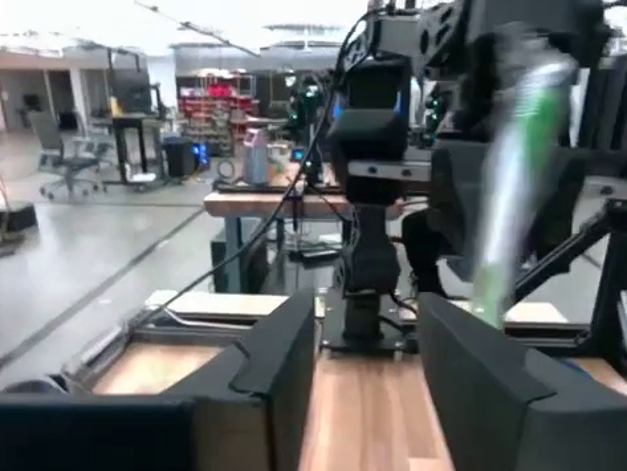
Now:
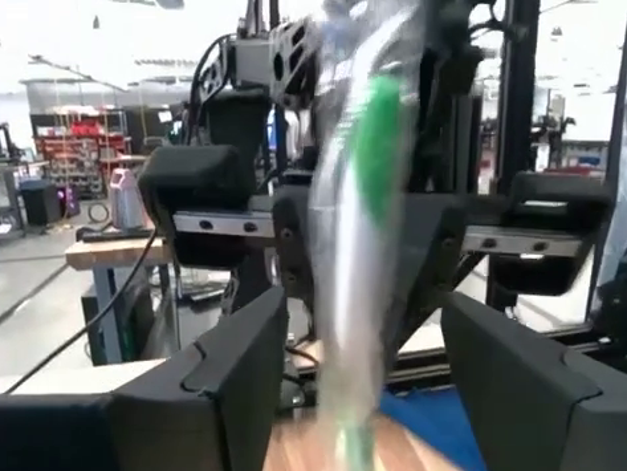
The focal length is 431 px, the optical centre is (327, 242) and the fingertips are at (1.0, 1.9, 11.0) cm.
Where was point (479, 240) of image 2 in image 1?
[597, 187]
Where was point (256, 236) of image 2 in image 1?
[410, 180]
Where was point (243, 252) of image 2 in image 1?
[392, 195]
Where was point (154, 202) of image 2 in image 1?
[336, 152]
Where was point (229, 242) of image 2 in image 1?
[386, 185]
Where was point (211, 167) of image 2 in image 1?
[382, 126]
